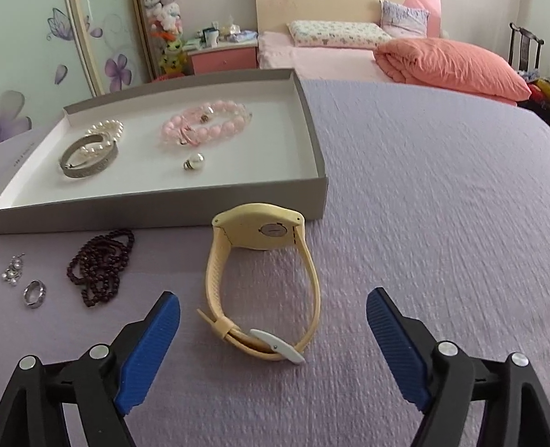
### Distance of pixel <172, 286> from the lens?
150 mm

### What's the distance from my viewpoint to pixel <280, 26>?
1658 mm

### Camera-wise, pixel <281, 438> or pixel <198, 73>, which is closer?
pixel <281, 438>

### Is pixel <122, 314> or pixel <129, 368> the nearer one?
pixel <129, 368>

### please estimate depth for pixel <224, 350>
126 mm

